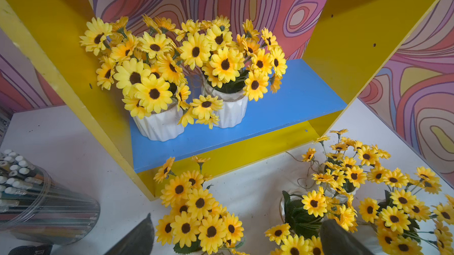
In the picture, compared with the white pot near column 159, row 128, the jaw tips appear lower.
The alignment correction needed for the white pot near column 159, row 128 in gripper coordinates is 12.3 cm left and 3.0 cm down.
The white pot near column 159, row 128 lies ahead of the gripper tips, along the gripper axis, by 18.6 cm.
